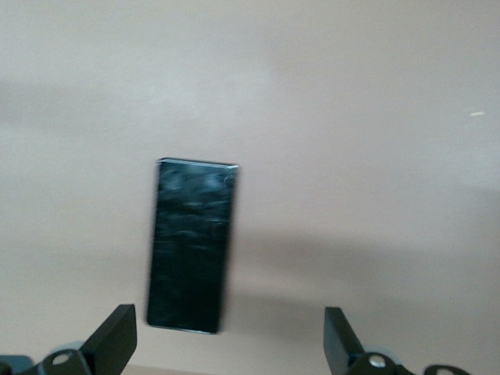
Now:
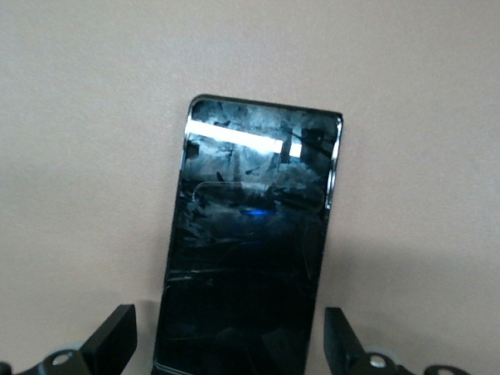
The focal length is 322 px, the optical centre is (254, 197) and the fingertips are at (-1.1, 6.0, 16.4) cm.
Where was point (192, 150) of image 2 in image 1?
[161, 187]
